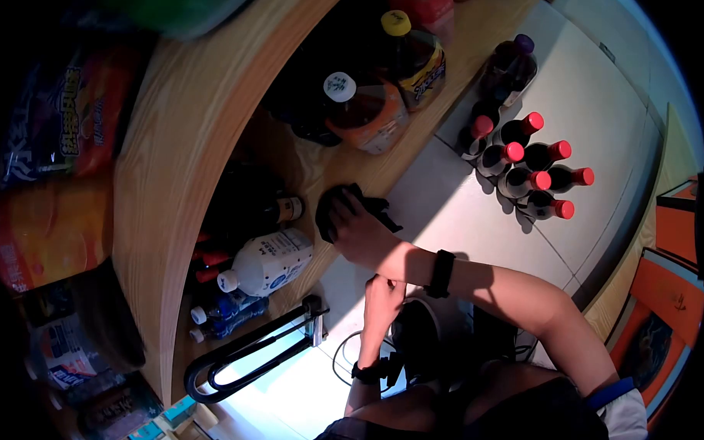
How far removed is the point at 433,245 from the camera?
1.461 ft

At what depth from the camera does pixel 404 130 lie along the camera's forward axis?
36.4 centimetres

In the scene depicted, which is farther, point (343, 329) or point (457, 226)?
point (343, 329)

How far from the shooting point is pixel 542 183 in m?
0.23

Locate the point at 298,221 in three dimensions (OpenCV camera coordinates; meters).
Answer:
(-0.107, 0.003, 0.464)

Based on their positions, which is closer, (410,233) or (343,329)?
(410,233)

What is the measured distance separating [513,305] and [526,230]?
0.765ft

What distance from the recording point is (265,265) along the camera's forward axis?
33.1 cm

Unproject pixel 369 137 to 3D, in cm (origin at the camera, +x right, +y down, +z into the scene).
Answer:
(2.2, -10.4, 28.5)

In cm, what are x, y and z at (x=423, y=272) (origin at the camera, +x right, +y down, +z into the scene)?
(9.5, 6.9, 29.9)

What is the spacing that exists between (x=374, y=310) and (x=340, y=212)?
0.18 metres

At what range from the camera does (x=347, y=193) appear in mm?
409

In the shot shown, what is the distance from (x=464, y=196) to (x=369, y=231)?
221mm

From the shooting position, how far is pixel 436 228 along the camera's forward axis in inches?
17.44

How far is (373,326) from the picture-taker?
37.2 centimetres

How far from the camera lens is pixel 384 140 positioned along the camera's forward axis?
32.3cm

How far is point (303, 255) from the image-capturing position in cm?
41.1

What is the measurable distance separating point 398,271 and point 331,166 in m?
0.23

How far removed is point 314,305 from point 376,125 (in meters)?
0.44

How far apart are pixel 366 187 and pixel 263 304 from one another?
359 mm
